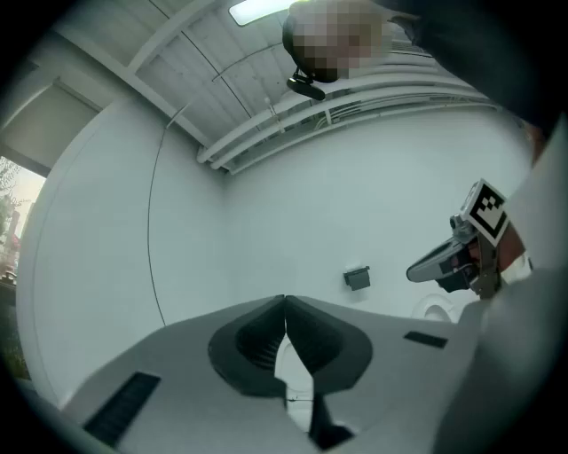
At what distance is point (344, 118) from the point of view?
135.0 cm

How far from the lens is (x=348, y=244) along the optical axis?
102.0cm

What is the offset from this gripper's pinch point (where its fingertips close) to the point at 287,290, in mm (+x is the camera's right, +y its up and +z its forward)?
(19, -488, 992)

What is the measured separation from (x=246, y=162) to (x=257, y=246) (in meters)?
1.216

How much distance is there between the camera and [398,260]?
83.0 cm

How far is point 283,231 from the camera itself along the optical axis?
1.279 meters

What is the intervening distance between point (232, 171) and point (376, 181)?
1860 millimetres

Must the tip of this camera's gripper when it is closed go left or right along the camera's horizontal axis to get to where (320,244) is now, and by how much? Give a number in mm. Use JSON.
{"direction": "right", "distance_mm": 305}

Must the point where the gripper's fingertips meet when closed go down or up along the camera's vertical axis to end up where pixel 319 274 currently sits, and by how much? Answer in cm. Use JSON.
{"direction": "down", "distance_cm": 32.4}

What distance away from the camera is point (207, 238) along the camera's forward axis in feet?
4.131

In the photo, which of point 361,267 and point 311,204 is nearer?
point 361,267

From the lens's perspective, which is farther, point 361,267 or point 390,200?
point 390,200

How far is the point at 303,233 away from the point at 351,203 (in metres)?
0.502

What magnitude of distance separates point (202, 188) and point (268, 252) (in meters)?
1.124

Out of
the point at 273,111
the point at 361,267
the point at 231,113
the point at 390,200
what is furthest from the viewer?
the point at 231,113

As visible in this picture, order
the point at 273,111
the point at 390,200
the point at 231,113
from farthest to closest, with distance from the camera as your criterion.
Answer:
the point at 231,113
the point at 273,111
the point at 390,200

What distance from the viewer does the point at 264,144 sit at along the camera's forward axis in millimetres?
1931

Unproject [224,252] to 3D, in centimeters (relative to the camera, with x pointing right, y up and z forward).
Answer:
(-66.6, -26.6, 140.2)

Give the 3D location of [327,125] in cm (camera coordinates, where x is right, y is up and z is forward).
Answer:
(54.7, 131.5, 141.2)

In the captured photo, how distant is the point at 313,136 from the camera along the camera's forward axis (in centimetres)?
152.1

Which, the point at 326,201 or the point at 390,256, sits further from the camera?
the point at 326,201

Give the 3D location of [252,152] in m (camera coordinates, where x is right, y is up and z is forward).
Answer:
(-0.516, 1.257, 1.990)

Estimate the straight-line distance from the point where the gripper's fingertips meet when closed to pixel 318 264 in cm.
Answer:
102.6

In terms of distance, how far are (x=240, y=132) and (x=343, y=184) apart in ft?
4.133

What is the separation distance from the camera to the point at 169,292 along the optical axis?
0.721 meters

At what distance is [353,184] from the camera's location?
1.139 m

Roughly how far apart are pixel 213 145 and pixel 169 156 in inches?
20.75
